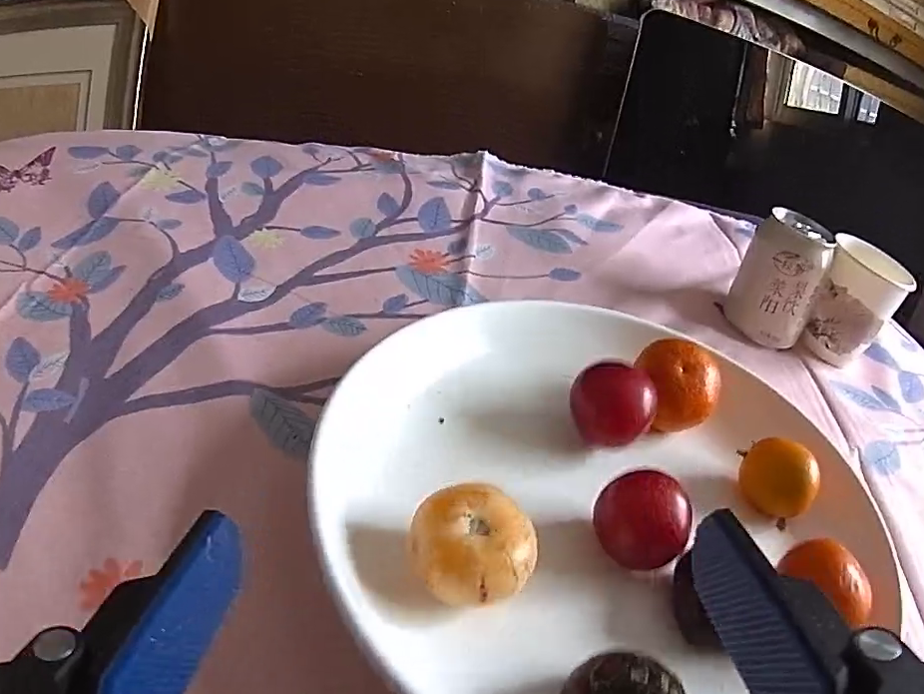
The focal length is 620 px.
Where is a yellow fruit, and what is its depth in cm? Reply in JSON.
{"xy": [472, 544], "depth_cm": 18.6}
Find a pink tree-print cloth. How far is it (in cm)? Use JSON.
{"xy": [76, 347], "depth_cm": 26.5}
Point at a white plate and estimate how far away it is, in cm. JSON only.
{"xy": [475, 377], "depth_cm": 29.3}
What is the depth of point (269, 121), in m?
1.005
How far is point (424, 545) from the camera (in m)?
0.190
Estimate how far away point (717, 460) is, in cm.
29.1
